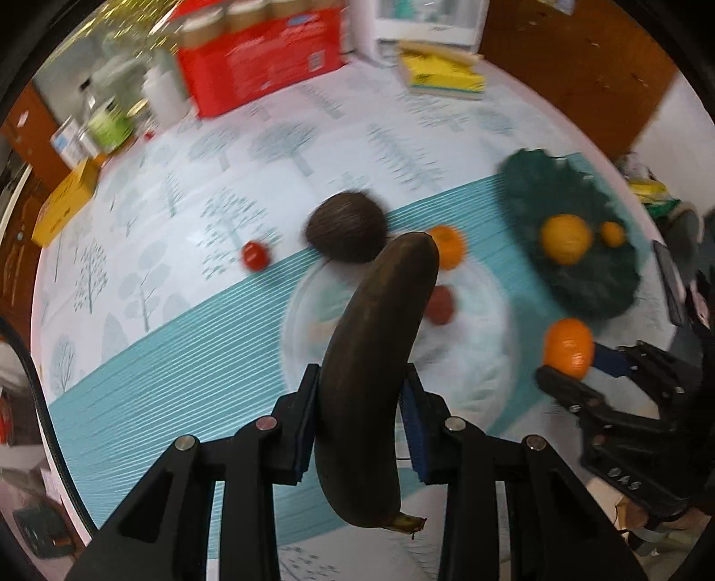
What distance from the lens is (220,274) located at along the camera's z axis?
0.235 meters

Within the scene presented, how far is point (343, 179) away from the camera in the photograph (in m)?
0.272

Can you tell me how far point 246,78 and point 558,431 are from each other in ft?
1.962

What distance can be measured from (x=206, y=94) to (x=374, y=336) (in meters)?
0.440

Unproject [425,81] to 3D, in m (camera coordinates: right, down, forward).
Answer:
(0.109, -0.348, 0.317)

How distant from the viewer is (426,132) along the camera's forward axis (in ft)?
1.004

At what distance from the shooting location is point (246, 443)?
0.066 metres

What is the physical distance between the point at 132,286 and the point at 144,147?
30.4 centimetres

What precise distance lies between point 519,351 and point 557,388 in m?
0.090

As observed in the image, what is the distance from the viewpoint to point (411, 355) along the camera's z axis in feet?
0.695

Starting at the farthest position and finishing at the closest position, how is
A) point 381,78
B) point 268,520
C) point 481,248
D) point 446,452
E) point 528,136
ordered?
point 381,78, point 528,136, point 481,248, point 446,452, point 268,520

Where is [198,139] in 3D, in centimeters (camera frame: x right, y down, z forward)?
(-23.8, -24.7, 31.2)

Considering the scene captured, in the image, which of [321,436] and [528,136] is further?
[528,136]

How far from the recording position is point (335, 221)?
7.62 inches

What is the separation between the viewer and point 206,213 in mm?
260

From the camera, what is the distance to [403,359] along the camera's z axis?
100 mm

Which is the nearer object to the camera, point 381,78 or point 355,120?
point 355,120
